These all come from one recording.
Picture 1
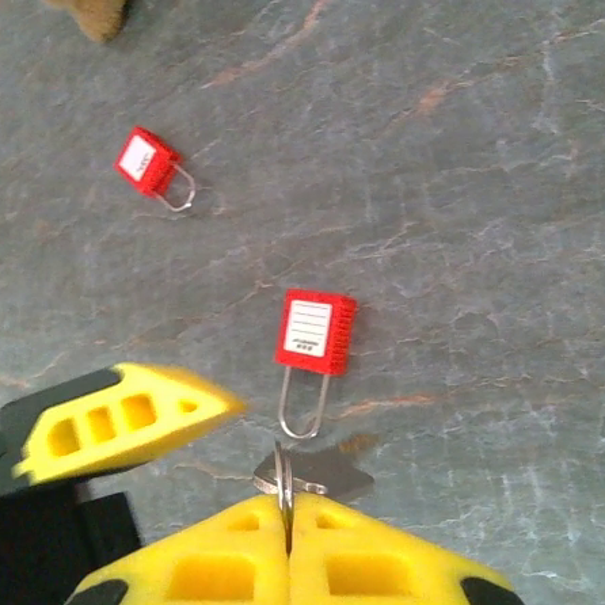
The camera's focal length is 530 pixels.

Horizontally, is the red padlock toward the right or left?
Left.
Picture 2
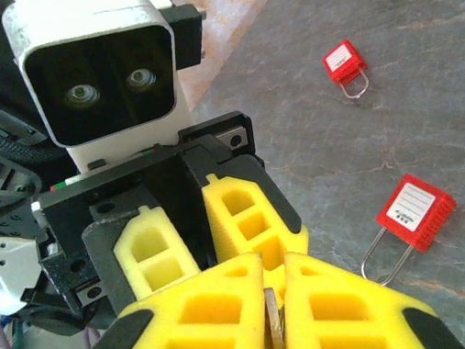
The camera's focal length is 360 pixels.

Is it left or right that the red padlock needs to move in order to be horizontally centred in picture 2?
Left.
